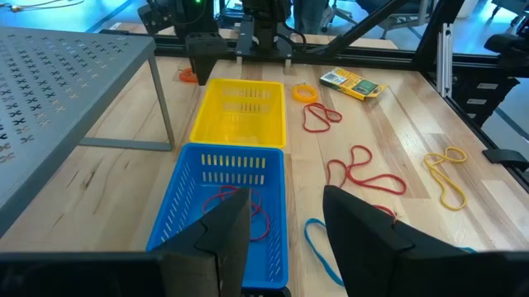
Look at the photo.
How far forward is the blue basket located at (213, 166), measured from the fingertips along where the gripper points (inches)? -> 7.7 in
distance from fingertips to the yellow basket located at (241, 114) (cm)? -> 34.6 cm
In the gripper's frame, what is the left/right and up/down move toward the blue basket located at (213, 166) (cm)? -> Left: 7.3 cm and down: 7.0 cm
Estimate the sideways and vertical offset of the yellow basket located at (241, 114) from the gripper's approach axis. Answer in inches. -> Left: 2.0 in and down: 1.5 in
